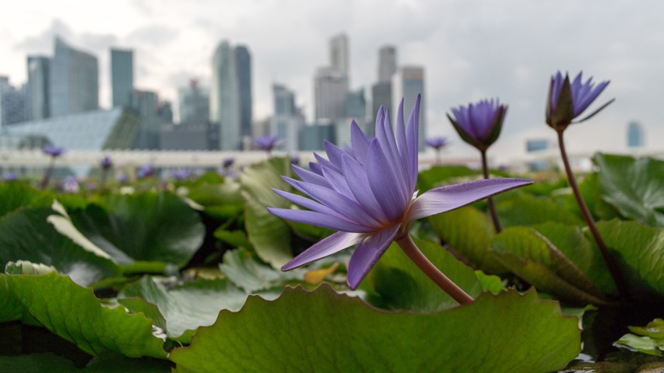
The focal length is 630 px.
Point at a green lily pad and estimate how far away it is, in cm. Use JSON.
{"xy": [183, 303], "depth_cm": 48.0}
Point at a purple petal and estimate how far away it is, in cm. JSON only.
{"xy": [460, 196], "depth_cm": 28.1}
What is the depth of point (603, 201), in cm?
60.3
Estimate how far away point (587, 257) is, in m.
0.456
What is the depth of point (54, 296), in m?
0.369
